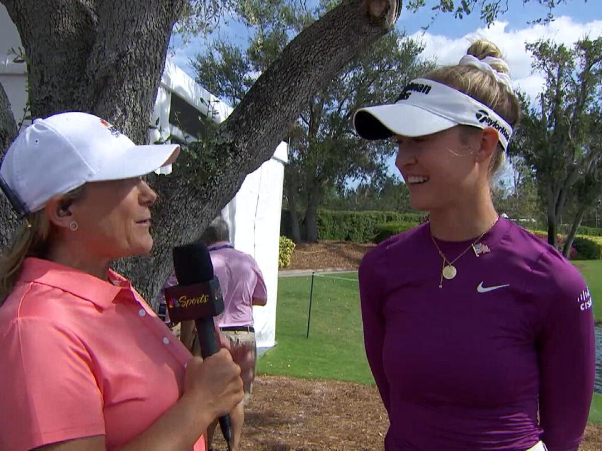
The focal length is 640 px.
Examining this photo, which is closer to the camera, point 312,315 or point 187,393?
point 187,393

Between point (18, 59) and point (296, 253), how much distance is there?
22282 mm

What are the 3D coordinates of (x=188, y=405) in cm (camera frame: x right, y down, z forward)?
(-27, 44, 156)

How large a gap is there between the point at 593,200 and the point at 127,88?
3289cm

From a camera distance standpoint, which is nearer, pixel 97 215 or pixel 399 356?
pixel 97 215

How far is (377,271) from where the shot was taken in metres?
2.20

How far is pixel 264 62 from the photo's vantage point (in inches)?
1090

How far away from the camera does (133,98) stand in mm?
3226

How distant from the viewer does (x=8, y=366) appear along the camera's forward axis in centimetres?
136

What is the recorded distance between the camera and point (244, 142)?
345cm

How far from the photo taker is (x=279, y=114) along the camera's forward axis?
3507 millimetres

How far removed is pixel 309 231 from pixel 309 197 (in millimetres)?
1823

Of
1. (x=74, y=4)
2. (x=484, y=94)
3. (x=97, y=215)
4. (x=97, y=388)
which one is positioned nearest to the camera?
(x=97, y=388)

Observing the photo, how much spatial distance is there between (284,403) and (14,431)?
5932 mm

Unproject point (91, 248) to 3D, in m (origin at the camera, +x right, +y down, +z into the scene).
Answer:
(-0.57, 0.06, 1.74)

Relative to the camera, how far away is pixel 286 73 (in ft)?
11.6

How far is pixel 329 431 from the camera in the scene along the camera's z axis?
613 centimetres

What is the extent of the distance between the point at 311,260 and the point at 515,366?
23.7m

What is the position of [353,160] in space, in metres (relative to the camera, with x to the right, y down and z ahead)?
(2.47, -3.10, 30.07)

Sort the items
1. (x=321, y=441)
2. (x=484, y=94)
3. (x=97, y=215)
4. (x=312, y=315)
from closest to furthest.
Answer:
(x=97, y=215) < (x=484, y=94) < (x=321, y=441) < (x=312, y=315)

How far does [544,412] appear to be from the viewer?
2008 mm

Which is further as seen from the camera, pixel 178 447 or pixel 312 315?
pixel 312 315

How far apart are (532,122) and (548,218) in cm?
552
